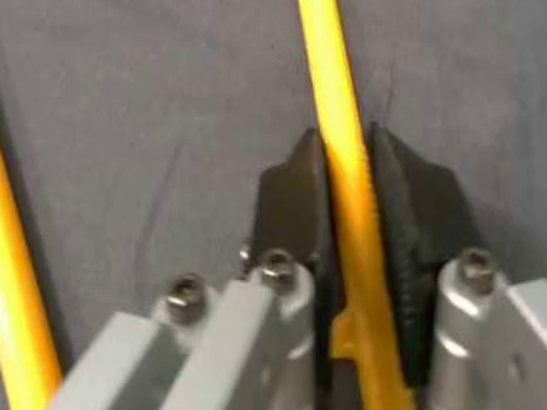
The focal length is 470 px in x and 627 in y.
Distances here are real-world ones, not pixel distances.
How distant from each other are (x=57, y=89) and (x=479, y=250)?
0.132 meters

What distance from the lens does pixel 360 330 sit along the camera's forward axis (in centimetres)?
11.9

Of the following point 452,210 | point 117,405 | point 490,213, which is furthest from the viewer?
point 490,213

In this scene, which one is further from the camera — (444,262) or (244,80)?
(244,80)

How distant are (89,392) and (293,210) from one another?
0.051 m

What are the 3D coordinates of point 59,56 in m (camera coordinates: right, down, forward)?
(-0.070, -0.037, 0.155)

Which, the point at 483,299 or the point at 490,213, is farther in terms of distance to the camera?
the point at 490,213

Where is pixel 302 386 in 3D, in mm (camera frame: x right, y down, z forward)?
(6, 26, 89)

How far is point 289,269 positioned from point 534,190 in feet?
0.327

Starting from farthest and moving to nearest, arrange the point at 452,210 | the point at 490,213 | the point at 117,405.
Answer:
the point at 490,213 > the point at 452,210 > the point at 117,405

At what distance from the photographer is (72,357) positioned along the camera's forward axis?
142 millimetres

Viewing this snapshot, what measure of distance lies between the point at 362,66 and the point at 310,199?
0.062 metres

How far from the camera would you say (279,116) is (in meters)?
0.151

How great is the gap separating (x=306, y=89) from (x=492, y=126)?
6.3 cm

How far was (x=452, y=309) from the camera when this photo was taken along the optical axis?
0.278ft

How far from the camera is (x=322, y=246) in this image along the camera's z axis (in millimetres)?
95

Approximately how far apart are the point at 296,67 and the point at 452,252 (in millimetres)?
80

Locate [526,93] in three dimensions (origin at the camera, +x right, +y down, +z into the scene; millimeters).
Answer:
(86, -28, 151)

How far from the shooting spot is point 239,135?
0.150 metres

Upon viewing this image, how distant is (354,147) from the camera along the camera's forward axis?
0.130m

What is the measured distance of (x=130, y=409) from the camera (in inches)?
2.77

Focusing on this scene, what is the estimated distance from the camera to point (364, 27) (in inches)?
6.11

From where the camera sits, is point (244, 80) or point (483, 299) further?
point (244, 80)
